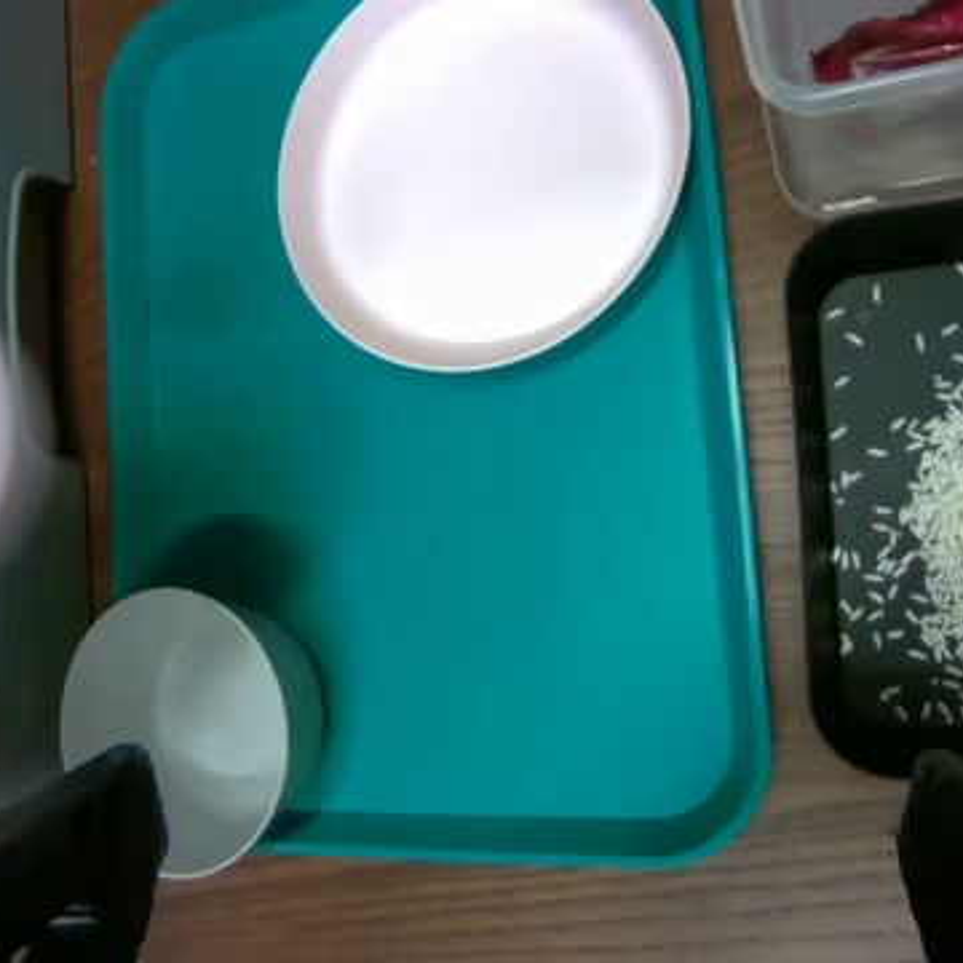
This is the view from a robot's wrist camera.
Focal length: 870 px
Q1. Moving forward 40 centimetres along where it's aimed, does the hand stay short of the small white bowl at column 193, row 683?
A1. No

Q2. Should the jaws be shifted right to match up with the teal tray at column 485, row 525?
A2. No

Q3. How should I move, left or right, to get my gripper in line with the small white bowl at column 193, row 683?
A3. Left

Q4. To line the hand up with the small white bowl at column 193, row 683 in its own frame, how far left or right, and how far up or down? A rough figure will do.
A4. 16 centimetres to the left, then 19 centimetres down

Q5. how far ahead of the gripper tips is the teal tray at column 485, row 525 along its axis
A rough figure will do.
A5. 26 centimetres

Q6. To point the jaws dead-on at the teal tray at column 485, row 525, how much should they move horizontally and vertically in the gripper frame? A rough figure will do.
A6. 2 centimetres to the left, then 10 centimetres down

